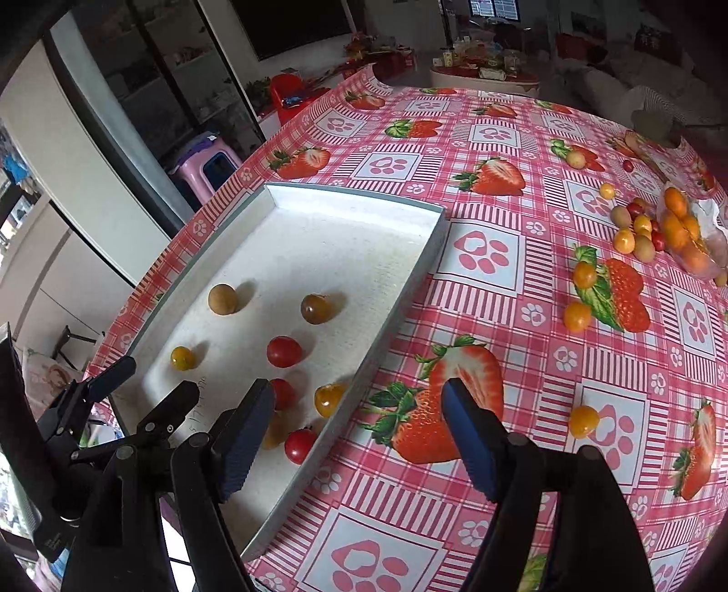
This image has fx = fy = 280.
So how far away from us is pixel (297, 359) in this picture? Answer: 187 mm
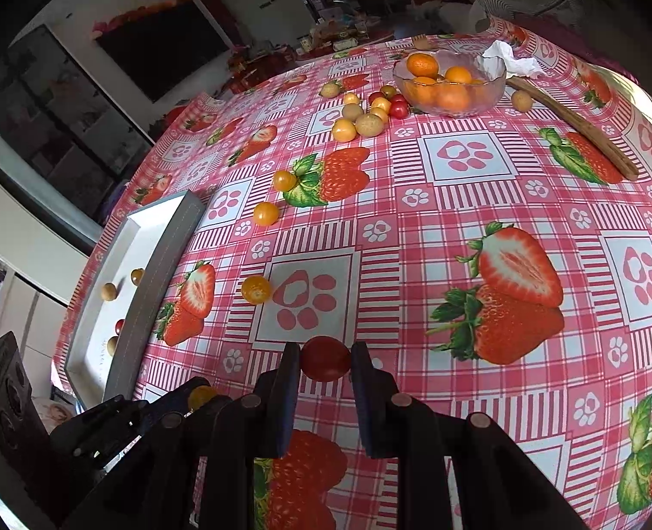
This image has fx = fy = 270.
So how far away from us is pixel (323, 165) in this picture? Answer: 245 mm
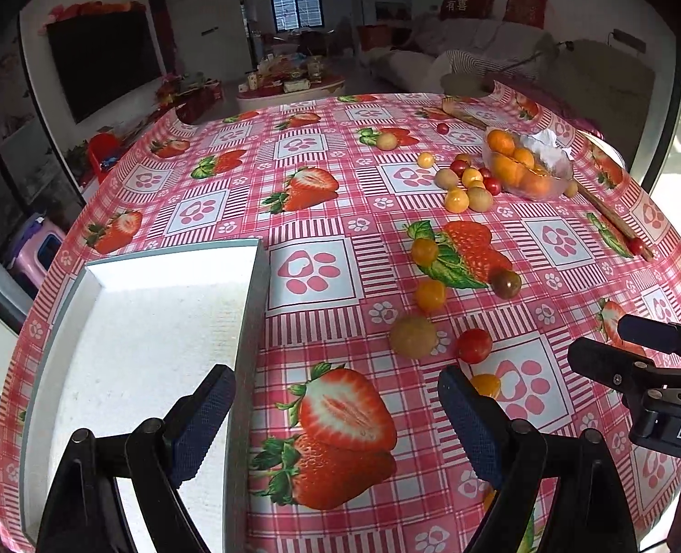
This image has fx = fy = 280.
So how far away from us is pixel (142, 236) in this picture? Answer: 275 mm
